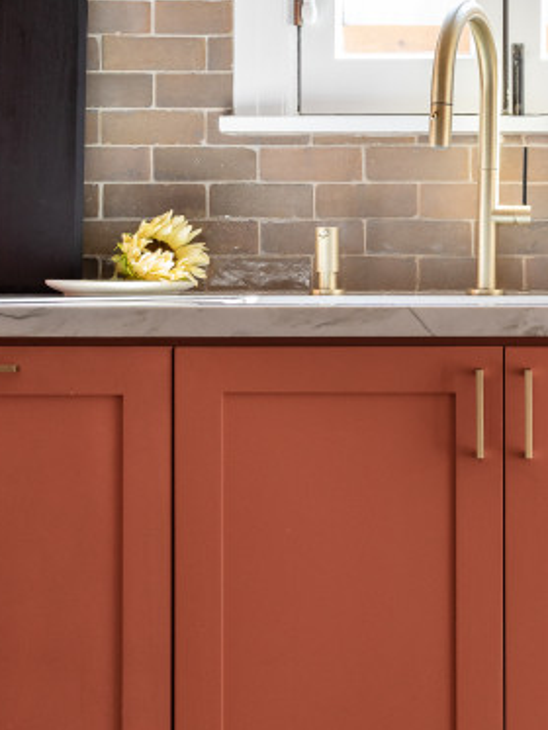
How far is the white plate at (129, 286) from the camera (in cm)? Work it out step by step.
Edge pixels: (45, 285), (197, 285)
Real span ≈ 24.1 cm
Span in pixels = 197 − 45 = 152 px
Focal length ≈ 1670 px
Distance = focal length × real span / span in pixels = 1670 × 24.1 / 152 = 264.8 cm
